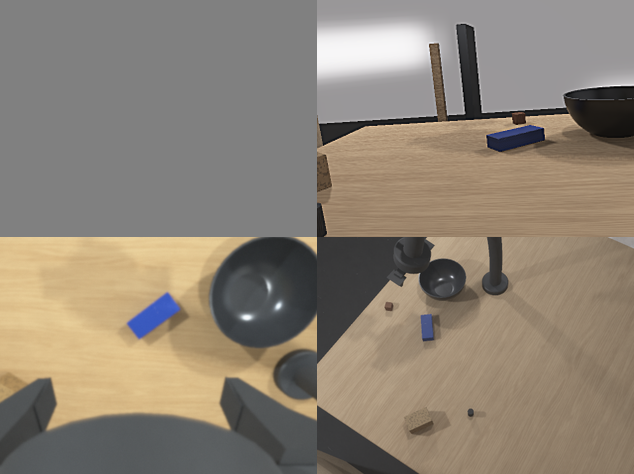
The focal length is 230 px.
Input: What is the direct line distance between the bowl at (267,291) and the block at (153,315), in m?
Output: Approximately 0.191 metres.
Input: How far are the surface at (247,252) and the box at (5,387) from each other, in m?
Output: Approximately 0.460 metres.
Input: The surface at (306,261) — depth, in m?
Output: Approximately 0.340 metres.
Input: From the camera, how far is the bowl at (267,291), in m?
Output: Approximately 0.395 metres.
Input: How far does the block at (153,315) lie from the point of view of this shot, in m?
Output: Approximately 0.385 metres.
